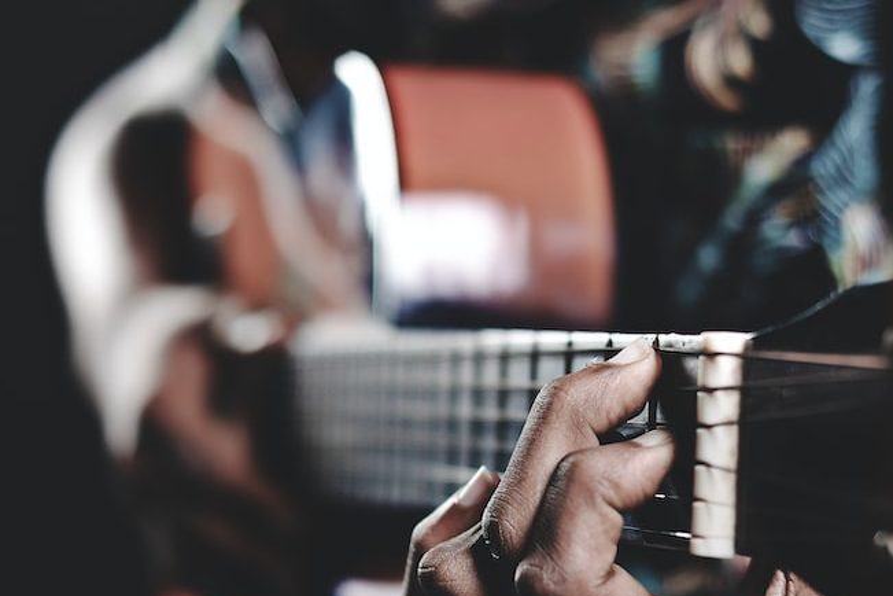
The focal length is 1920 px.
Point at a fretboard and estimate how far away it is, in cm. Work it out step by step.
Position in the image: (424, 404)
Endpoints: (299, 433), (664, 338)
Size in pixels = sqrt((664 - 299)^2 + (433 - 338)^2) = 377 px
True size ≈ 11.5 cm
Depth = focal length * true size / size in pixels = 1920 * 11.5 / 377 = 58.6 cm
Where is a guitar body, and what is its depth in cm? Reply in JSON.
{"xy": [403, 269], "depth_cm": 64.1}
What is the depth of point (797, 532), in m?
0.402
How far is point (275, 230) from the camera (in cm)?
82.0
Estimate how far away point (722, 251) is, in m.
0.595
